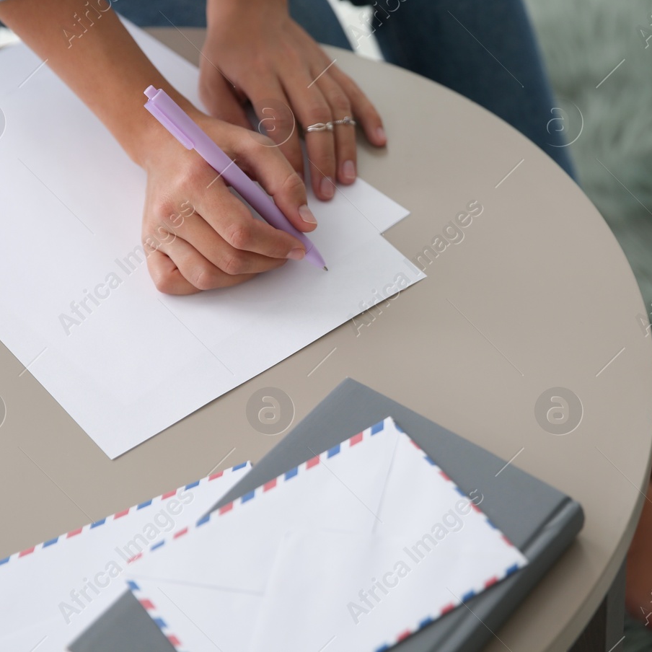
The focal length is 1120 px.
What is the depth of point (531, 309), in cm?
57.9
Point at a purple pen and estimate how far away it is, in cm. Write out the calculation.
Position in the image: (224, 166)
Endpoints: (146, 90), (326, 265)
Size in pixels = √((326 − 146)² + (265 − 90)²) = 251 px
Physical size ≈ 13.3 cm
Depth = focal length × physical size / size in pixels = 1120 × 13.3 / 251 = 59.3 cm
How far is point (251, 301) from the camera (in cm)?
59.1
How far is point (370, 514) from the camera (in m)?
0.491
